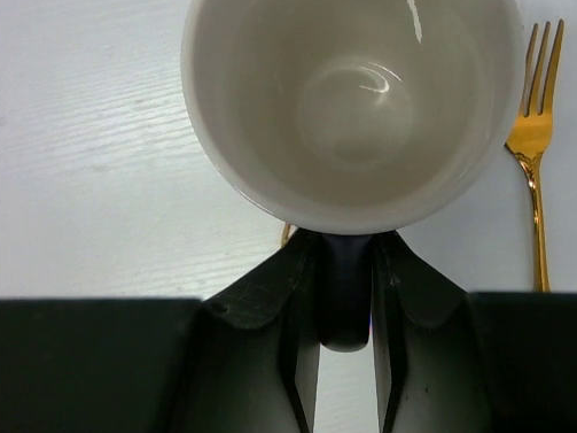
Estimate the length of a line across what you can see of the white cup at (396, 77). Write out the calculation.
True span ≈ 8.1 cm
Edge pixels: (190, 9), (513, 116)
Span in the image = √((513 − 190)² + (116 − 9)²) = 340 px
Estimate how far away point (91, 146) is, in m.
0.213
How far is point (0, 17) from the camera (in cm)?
20.4
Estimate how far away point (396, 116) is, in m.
0.148
